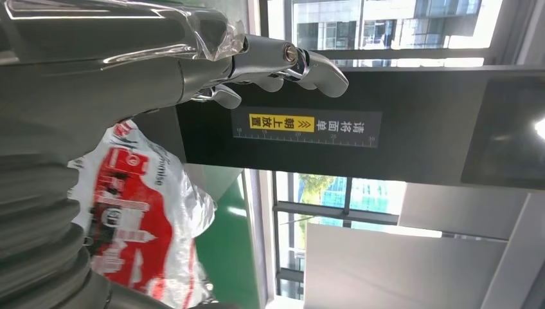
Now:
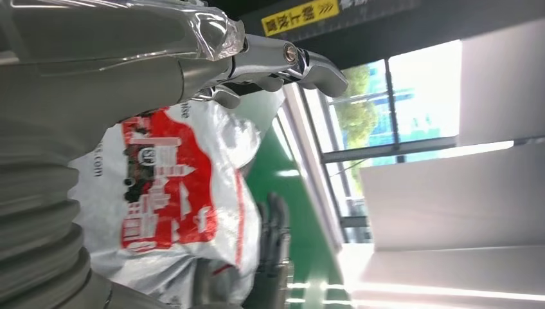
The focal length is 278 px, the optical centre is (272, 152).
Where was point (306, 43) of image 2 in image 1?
[281, 144]
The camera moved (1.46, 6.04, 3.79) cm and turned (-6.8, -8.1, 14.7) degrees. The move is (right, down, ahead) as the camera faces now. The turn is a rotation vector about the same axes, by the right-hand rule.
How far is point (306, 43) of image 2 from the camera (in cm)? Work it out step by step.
In image 1: (281, 144)
Lens distortion: small
Without the rotation = (281, 144) rotated by (6.8, 8.1, -14.7) degrees = (314, 103)
Disparity in y = 103 - 43 = 60 px
Pixels from centre = 103 - 152 = -49 px
Depth = (focal length · move down - pixels from centre · move ahead) / disparity = (278 · 6.04 - (-49) · 3.79) / 60 = (1679.12 - (-185.71)) / 60 = 1864.83 / 60 = 31.1 cm
